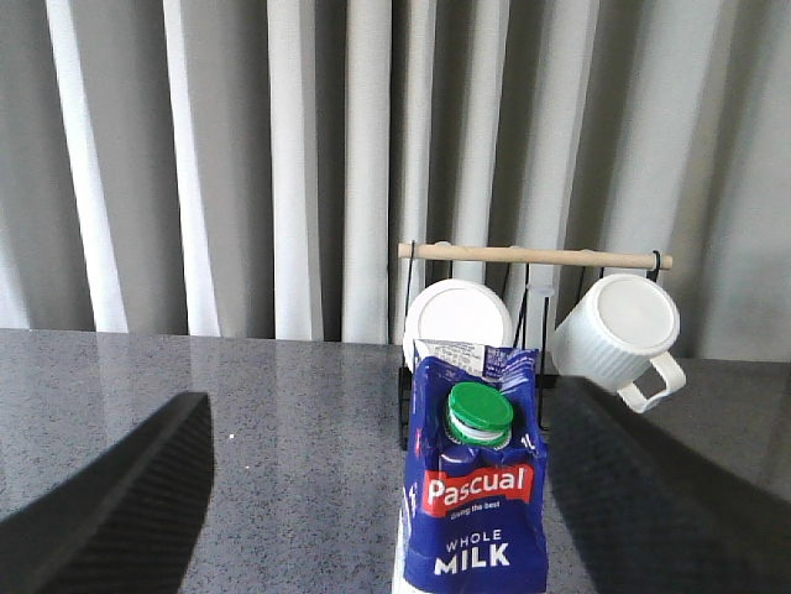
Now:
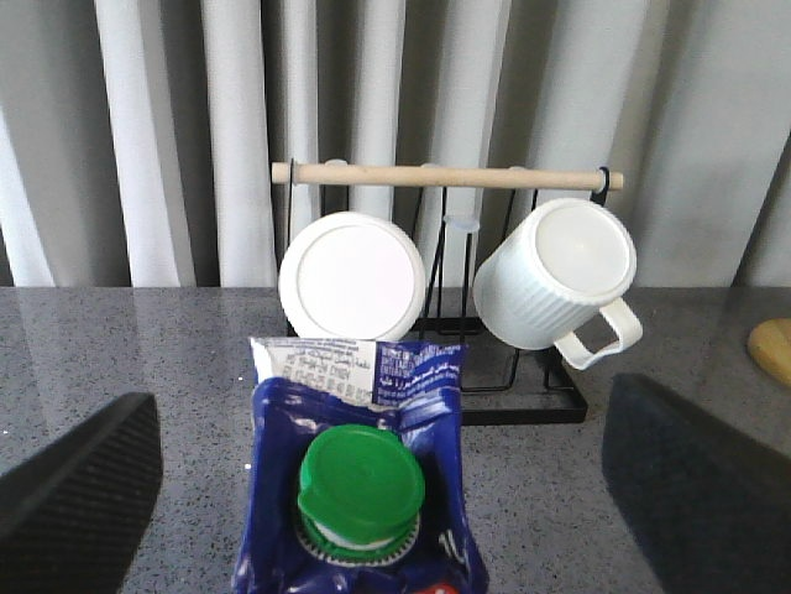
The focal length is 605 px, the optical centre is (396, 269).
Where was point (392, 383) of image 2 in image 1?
[494, 368]
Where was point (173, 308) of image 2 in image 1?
[309, 356]
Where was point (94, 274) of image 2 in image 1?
[248, 329]
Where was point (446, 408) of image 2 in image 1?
[525, 379]
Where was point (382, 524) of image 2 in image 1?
[491, 422]
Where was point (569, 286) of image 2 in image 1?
[624, 340]
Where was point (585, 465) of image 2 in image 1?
hidden
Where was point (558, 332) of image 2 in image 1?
[619, 380]
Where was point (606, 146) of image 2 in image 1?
[665, 235]
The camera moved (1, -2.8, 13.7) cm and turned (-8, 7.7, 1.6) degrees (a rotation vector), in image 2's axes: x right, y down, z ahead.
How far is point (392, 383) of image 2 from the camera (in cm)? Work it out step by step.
Match in image 1: (494, 368)
Lens distortion: small
With the camera's turn undone = (494, 368) rotated by (8, -7.7, -1.6) degrees = (413, 280)
Shift in y = 280 - 383 = -103 px
Pixels from centre = 280 - 269 = 11 px
Depth = (focal length · move down - pixels from centre · move ahead) / shift = (605 · (-2.8) - 11 · 13.7) / (-103) = (-1694 - 150.7) / (-103) = -1844.7 / (-103) = 17.9 cm
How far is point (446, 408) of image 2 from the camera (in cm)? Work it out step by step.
Match in image 1: (525, 379)
Lens distortion: small
With the camera's turn undone = (525, 379) rotated by (8, -7.7, -1.6) degrees = (442, 290)
Shift in y = 290 - 408 = -118 px
Pixels from centre = 290 - 269 = 21 px
Depth = (focal length · move down - pixels from centre · move ahead) / shift = (605 · (-2.8) - 21 · 13.7) / (-118) = (-1694 - 287.7) / (-118) = -1981.7 / (-118) = 16.8 cm
